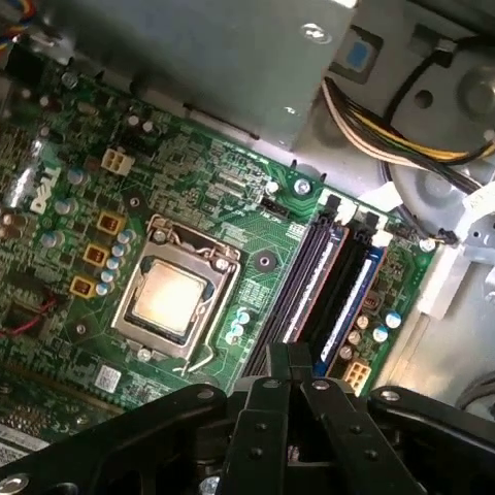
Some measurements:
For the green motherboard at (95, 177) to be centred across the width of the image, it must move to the right.
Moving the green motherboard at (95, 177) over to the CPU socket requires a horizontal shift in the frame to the right.
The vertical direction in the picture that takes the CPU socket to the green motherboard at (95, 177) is up.
